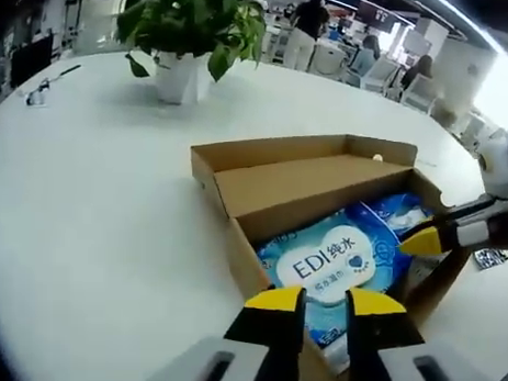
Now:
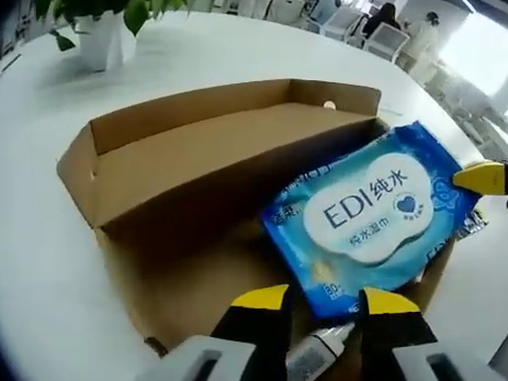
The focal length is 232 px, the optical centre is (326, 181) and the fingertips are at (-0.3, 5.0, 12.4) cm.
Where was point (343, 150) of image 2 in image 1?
[389, 193]
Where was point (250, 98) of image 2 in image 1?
[318, 148]
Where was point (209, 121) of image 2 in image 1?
[286, 163]
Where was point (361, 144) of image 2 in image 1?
[402, 189]
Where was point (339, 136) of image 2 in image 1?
[386, 182]
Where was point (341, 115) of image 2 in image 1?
[387, 166]
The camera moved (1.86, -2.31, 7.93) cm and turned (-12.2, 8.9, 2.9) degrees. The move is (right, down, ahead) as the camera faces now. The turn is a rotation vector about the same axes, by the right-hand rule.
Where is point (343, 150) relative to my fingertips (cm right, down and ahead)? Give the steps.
Same point in image 1: (389, 193)
Lens distortion: small
With the camera's turn undone = (389, 193) rotated by (12.2, -8.9, -2.9) degrees = (351, 141)
Disparity in y = 141 - 150 = -9 px, too small to triangulate
Estimated depth ~ 25.8 cm
Right of the camera = (x - centre x) * depth / focal length = (343 - 326) * 25.8 / 232 = 1.9 cm
Down from the camera = (y - centre y) * depth / focal length = (150 - 181) * 25.8 / 232 = -3.4 cm
Offset = (right, down, depth) - fingertips = (1.9, -3.4, 25.8) - (-0.3, 5.0, 12.4) = (2.2, -8.4, 13.4) cm
Between the fingers? no
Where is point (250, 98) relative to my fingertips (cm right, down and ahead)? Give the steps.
Same point in image 1: (318, 148)
Lens distortion: too large to triangulate
Estimated depth ~ 29.3 cm
Right of the camera ~ -10.4 cm
Down from the camera ~ -11.5 cm
Offset = (right, down, depth) - fingertips = (-10.4, -11.5, 29.3) - (-0.3, 5.0, 12.4) = (-10.1, -16.5, 16.9) cm
Between the fingers? no
